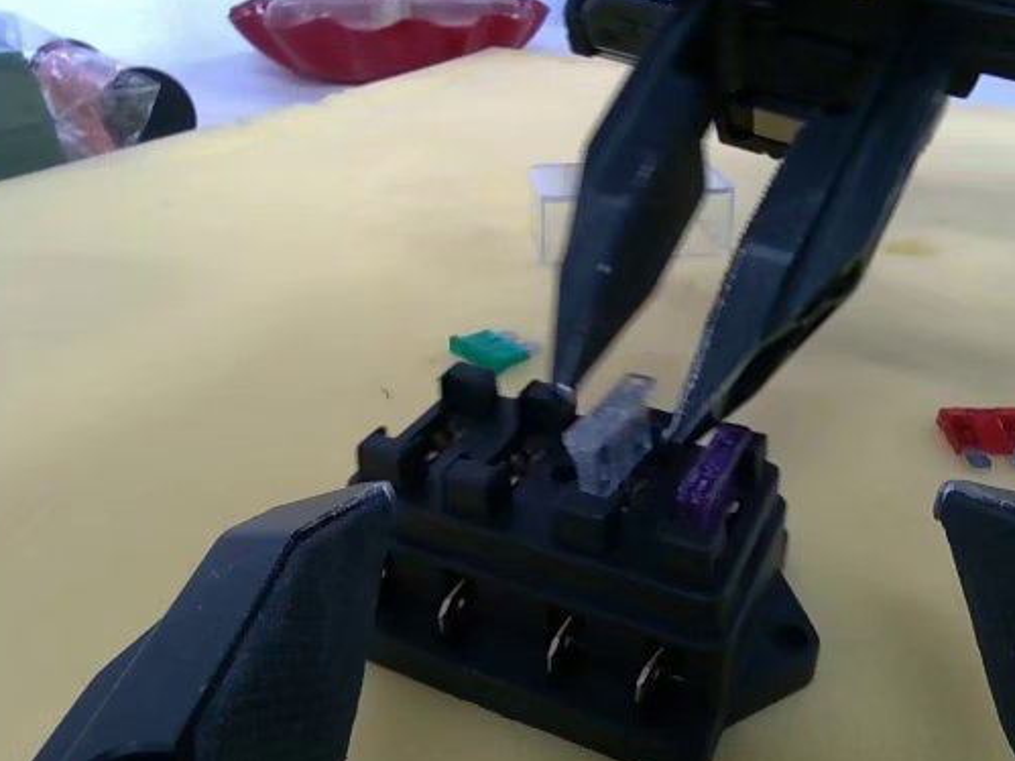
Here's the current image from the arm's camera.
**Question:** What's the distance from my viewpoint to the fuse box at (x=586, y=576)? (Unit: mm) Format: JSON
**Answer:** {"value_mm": 118}

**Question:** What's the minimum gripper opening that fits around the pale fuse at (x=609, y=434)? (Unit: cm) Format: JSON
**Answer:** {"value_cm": 1.1}

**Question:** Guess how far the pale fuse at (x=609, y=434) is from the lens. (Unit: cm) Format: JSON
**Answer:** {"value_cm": 12.1}

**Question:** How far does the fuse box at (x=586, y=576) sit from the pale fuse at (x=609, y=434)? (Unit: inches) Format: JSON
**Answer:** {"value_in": 0.9}

